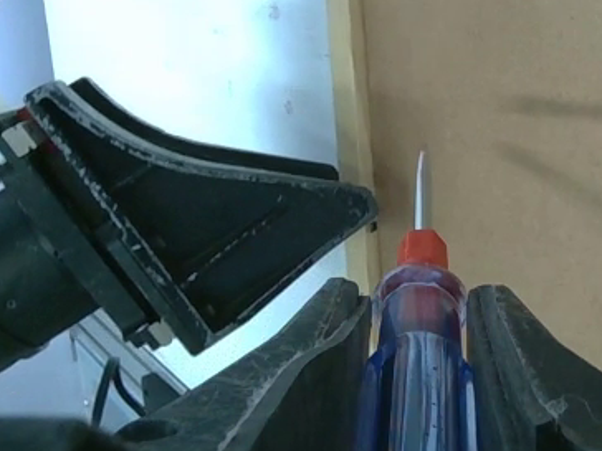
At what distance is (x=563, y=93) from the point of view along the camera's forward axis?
0.22 meters

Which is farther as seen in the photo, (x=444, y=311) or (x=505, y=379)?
(x=444, y=311)

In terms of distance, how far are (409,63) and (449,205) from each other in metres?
0.06

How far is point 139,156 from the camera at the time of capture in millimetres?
251

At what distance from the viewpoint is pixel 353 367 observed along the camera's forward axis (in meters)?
0.10

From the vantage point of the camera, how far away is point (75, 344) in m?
0.79

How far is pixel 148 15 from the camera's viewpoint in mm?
480

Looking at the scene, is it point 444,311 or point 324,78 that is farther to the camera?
point 324,78

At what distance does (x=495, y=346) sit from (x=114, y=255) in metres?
0.18

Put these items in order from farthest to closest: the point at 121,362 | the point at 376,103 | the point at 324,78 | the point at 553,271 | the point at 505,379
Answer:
the point at 121,362
the point at 324,78
the point at 376,103
the point at 553,271
the point at 505,379

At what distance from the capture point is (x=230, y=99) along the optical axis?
413 mm

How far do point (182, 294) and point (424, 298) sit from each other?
0.463 ft

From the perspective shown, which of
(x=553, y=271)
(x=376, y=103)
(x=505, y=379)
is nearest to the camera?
(x=505, y=379)

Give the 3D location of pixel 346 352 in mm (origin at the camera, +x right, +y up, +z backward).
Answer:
(7, -18, -102)

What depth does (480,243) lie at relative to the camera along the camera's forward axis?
0.27 meters

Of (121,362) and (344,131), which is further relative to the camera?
(121,362)

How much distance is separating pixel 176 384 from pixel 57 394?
262 millimetres

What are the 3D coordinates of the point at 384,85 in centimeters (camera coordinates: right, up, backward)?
(3.5, 5.8, -29.6)

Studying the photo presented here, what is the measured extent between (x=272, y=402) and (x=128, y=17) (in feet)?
1.53

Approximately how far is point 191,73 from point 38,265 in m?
0.21

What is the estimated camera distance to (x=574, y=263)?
230 mm

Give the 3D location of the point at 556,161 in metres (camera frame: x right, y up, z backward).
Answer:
(0.084, 0.021, -0.227)

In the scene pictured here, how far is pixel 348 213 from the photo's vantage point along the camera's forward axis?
276mm
